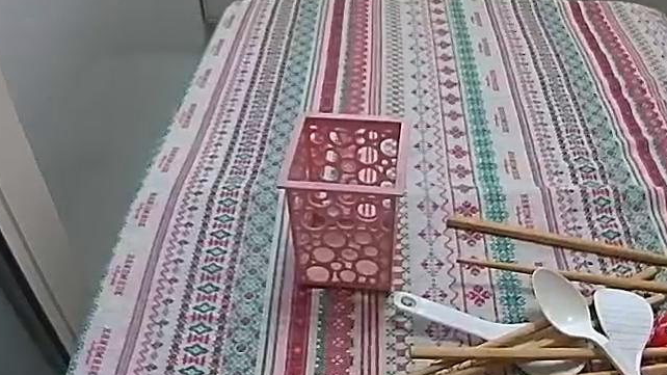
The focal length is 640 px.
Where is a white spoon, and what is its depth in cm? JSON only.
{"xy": [624, 333], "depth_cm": 39.0}
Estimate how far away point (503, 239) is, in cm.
48.3
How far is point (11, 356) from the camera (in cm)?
47.7
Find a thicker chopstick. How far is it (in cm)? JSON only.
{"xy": [457, 221], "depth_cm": 49.3}
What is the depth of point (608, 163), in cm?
54.5
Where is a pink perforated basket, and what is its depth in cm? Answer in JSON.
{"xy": [336, 193], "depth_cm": 38.9}
